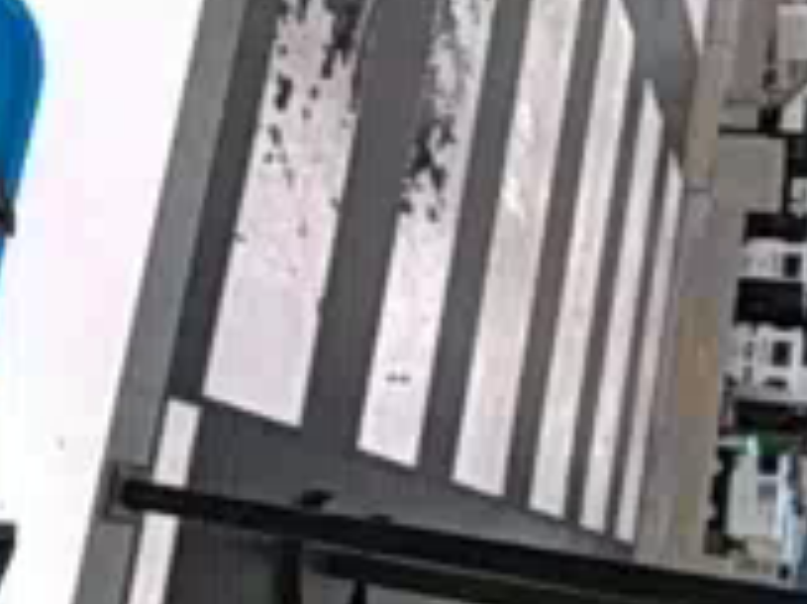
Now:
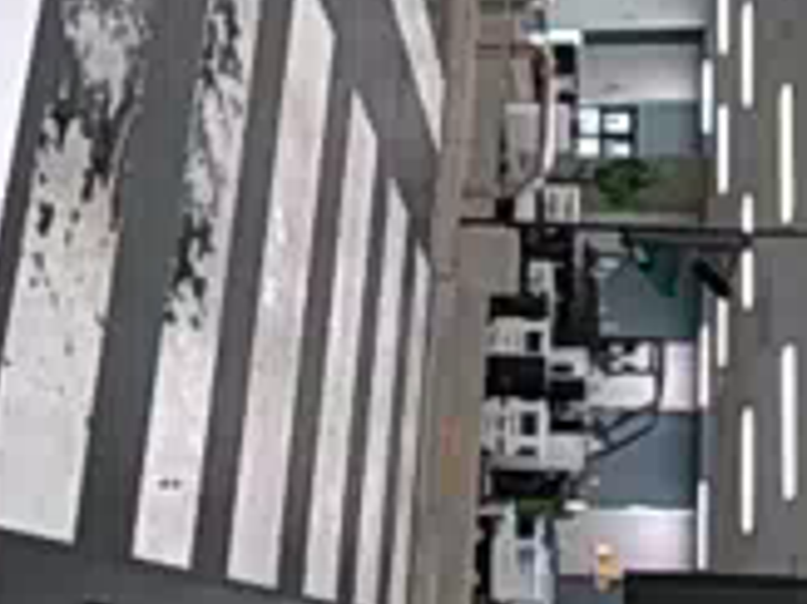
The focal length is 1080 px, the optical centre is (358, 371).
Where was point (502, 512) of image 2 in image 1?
[744, 445]
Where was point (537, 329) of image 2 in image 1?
[796, 252]
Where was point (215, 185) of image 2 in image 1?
[459, 72]
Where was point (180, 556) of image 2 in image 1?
[406, 454]
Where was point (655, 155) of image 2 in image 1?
out of view
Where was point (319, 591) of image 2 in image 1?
[546, 505]
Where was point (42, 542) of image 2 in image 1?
[268, 423]
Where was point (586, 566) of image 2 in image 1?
out of view
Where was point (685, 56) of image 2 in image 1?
out of view
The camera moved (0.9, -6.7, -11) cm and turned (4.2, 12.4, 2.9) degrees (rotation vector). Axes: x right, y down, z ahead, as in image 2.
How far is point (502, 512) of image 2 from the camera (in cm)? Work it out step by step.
Match in image 1: (744, 445)
Lens distortion: small
Corrected for the turn = (744, 445) rotated by (-4.2, -12.4, -2.9) degrees = (502, 506)
Disparity in y = 506 - 512 = -6 px, too small to triangulate
Depth by eye: about 929.9 cm
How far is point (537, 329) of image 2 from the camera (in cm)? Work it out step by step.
Match in image 1: (796, 252)
Lens distortion: small
Corrected for the turn = (796, 252) rotated by (-4.2, -12.4, -2.9) degrees = (536, 322)
Disparity in y = 322 - 329 = -7 px, too small to triangulate
Depth by eye: about 956.3 cm
